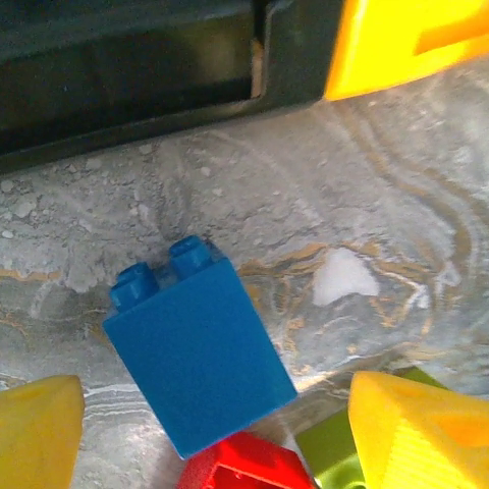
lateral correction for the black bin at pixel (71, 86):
Left.
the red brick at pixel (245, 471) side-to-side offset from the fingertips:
Right 0.3 inches.
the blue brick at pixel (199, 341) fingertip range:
0.5 inches.
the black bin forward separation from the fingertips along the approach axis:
0.4 inches.
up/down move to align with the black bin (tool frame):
Up 2.6 inches.
